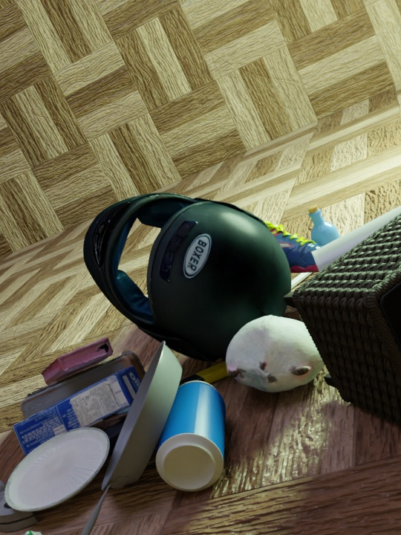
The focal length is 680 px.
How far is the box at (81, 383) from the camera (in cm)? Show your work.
Opposite edges: (20, 404), (141, 362)
True size ≈ 21.1 cm
Apparent size = √((141 − 20)² + (404 − 362)²) = 128 px
Depth = focal length × true size ÷ apparent size = 680 × 21.1 ÷ 128 = 112.1 cm
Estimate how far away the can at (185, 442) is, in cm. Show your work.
Opposite edges: (191, 380), (189, 491)
True size ≈ 13.8 cm
Apparent size = √((191 − 189)² + (491 − 380)²) = 111 px
Depth = focal length × true size ÷ apparent size = 680 × 13.8 ÷ 111 = 84.5 cm
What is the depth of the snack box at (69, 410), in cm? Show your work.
Opposite edges: (18, 442), (140, 381)
True size ≈ 21.0 cm
Apparent size = √((140 − 18)² + (442 − 381)²) = 136 px
Depth = focal length × true size ÷ apparent size = 680 × 21.0 ÷ 136 = 105.0 cm
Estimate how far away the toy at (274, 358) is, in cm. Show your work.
Opposite edges: (225, 358), (322, 358)
True size ≈ 13.5 cm
Apparent size = 322 − 225 = 97 px
Depth = focal length × true size ÷ apparent size = 680 × 13.5 ÷ 97 = 94.6 cm
